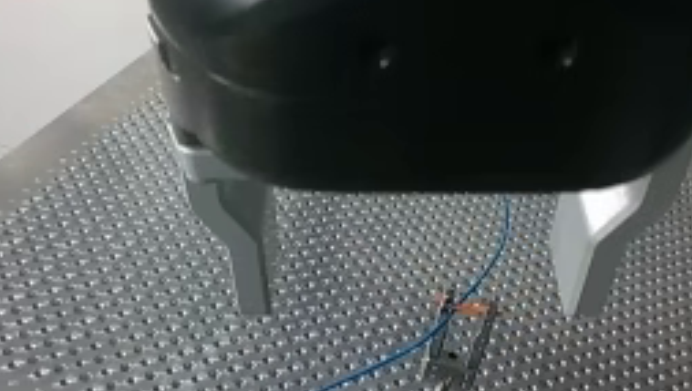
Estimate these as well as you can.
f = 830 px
Which object, pixel (272, 351) or pixel (411, 220), has more distance to the camera?

pixel (411, 220)

Which object, pixel (20, 255) or pixel (315, 200), has more distance to the camera?

pixel (315, 200)

Which object, pixel (64, 9) or pixel (149, 329), has more distance to the camera?

pixel (64, 9)

